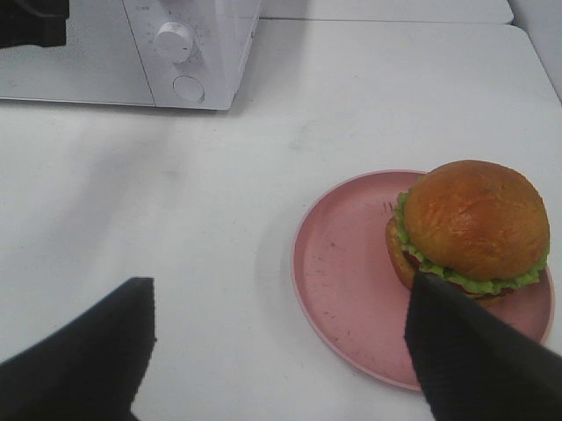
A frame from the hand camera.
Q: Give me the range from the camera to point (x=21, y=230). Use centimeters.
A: around 44.1 cm
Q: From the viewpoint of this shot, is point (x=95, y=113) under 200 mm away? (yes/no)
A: no
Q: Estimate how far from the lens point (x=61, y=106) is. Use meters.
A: around 0.564 m
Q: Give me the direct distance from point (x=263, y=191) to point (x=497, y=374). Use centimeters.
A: around 38.9 cm
